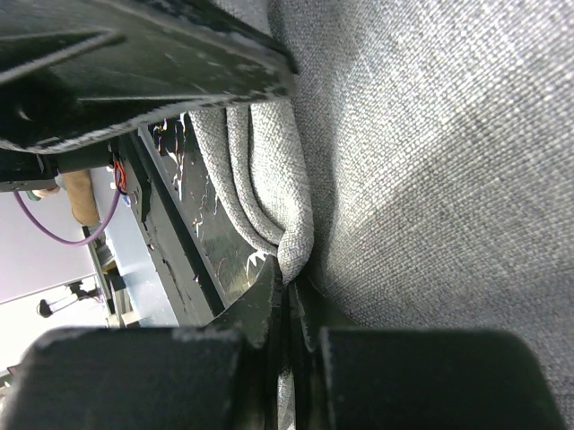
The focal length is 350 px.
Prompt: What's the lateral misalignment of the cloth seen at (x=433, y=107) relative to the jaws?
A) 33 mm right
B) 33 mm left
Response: A

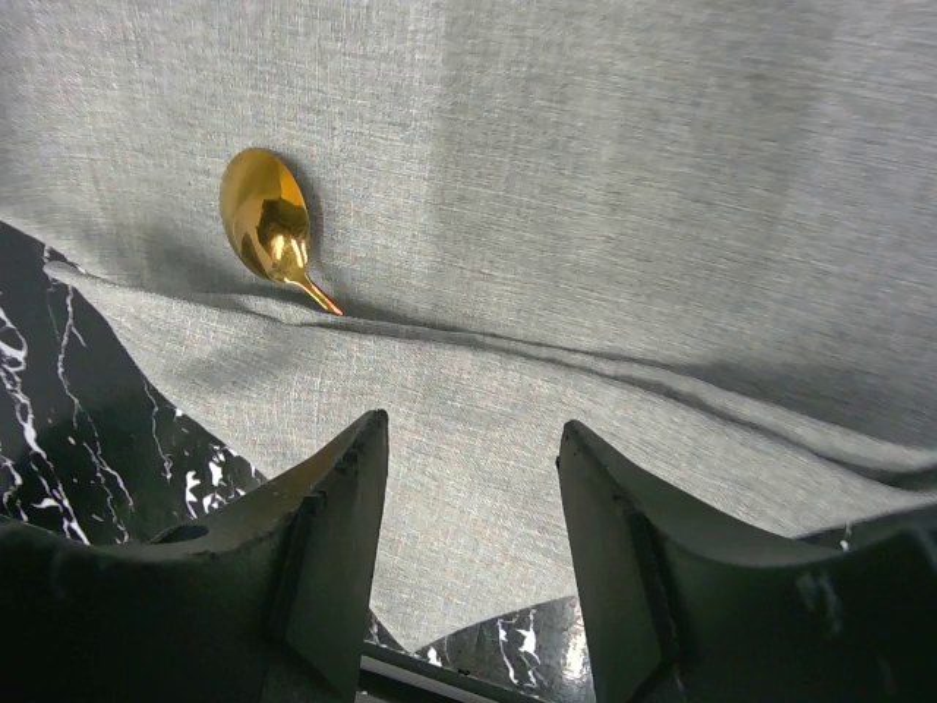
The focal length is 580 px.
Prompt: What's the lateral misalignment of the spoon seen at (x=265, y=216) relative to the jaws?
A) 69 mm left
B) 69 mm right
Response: A

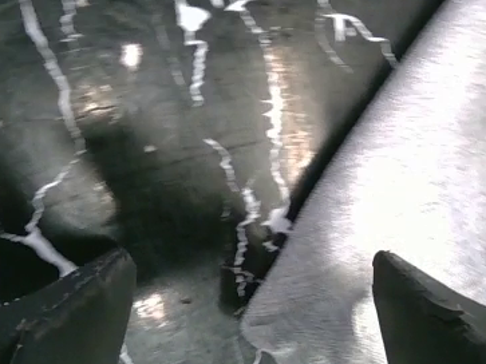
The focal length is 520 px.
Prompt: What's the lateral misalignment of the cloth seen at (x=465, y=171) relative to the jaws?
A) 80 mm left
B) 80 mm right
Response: B

